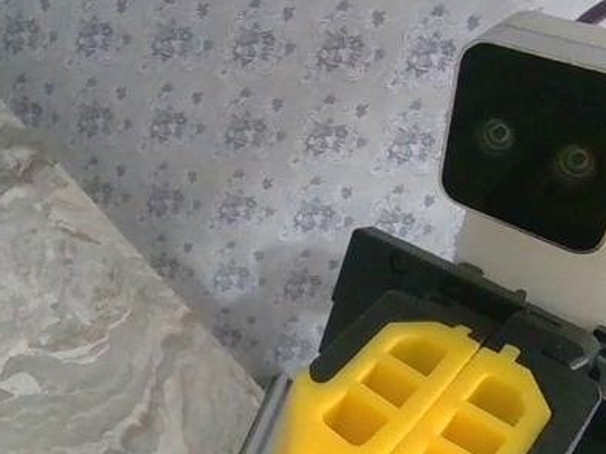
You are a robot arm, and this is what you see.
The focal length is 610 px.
The camera is separated from the spot at x=506, y=338 by 13.4 centimeters.
The camera is separated from the spot at x=278, y=237 by 69.1 centimeters.
The camera is separated from the spot at x=177, y=48 by 64.1 centimeters.
